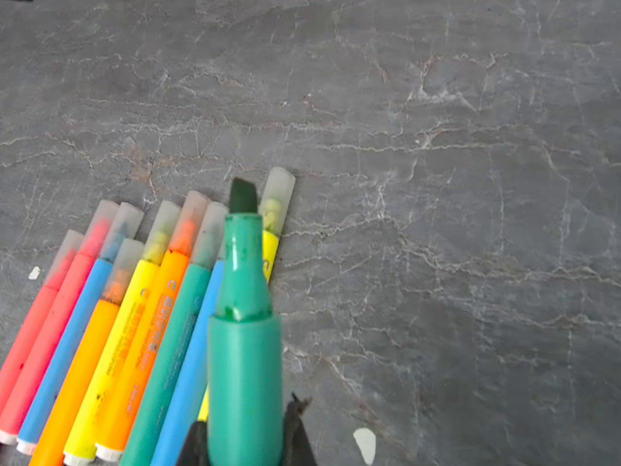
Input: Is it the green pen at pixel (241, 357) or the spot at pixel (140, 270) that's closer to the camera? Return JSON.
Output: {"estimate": "green pen at pixel (241, 357)"}
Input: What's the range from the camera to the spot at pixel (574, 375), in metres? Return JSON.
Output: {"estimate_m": 0.171}
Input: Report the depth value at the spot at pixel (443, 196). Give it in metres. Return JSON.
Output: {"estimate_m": 0.208}
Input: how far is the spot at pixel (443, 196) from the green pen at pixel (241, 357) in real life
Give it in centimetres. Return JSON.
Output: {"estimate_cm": 15.9}
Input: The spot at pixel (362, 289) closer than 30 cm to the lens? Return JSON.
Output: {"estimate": true}
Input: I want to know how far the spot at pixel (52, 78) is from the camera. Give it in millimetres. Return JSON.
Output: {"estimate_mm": 313}
